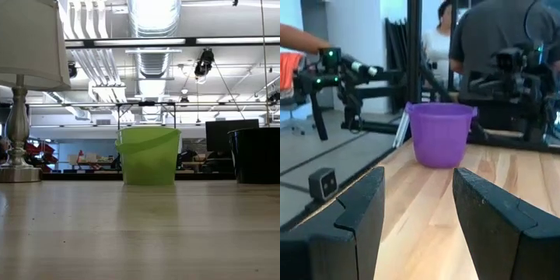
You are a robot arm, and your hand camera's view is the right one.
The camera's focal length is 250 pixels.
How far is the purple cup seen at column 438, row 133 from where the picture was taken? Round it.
Approximately 55 centimetres
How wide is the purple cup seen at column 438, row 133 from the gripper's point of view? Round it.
Approximately 13 centimetres
